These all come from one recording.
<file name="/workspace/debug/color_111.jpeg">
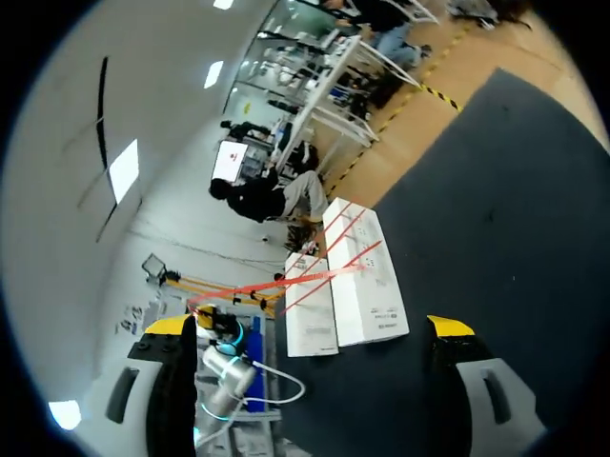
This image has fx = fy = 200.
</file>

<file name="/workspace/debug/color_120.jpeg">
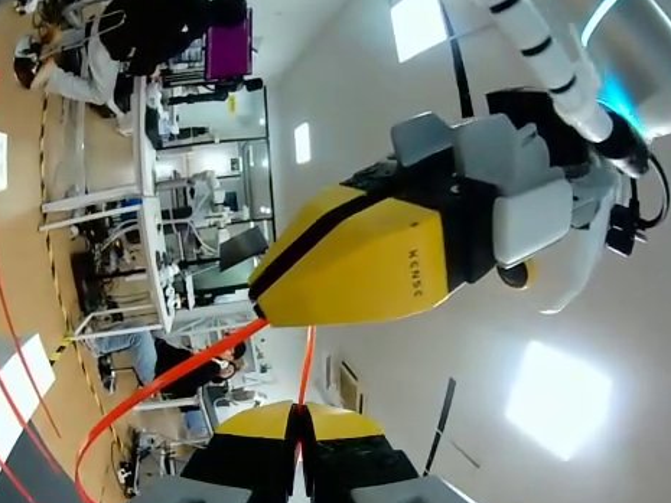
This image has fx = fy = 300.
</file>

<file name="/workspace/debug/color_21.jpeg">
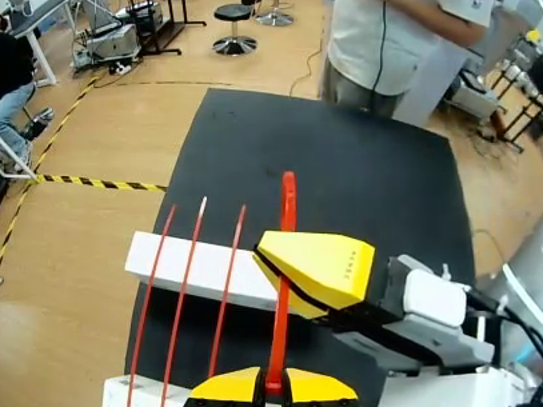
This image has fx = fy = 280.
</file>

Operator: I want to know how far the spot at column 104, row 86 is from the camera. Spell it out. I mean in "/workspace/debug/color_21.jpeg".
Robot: One hundred ninety centimetres
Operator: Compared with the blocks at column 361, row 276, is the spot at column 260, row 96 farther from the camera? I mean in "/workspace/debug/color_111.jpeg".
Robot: Yes
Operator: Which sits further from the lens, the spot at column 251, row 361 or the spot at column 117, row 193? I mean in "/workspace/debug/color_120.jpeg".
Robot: The spot at column 251, row 361
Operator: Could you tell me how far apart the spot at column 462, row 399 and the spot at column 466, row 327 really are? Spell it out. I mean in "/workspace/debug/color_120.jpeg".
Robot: Fifty-nine centimetres
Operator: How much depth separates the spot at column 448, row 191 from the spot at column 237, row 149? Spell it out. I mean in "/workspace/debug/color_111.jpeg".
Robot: One hundred ninety-one centimetres
